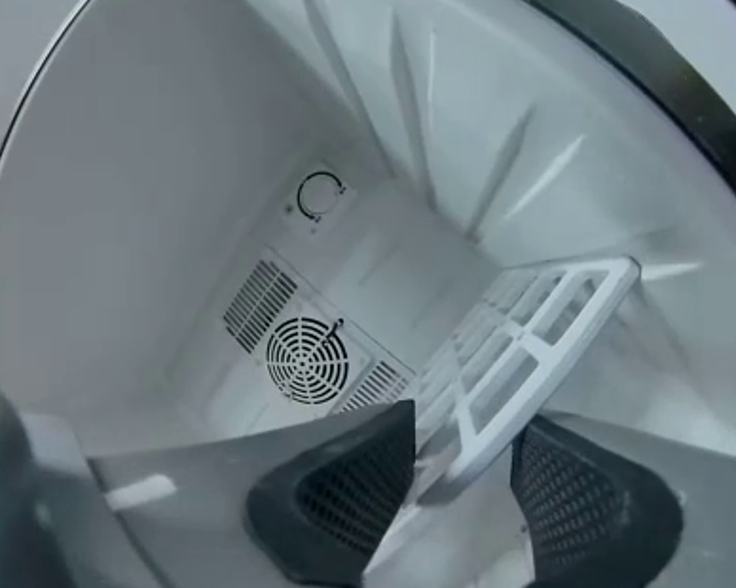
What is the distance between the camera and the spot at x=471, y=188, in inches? About 4 inches
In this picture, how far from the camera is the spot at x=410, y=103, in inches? About 3 inches
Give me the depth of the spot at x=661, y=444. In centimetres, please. About 5 centimetres
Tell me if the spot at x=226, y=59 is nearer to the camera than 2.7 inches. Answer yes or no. No
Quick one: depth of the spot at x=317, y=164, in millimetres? About 259 millimetres
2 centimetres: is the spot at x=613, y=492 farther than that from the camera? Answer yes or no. Yes
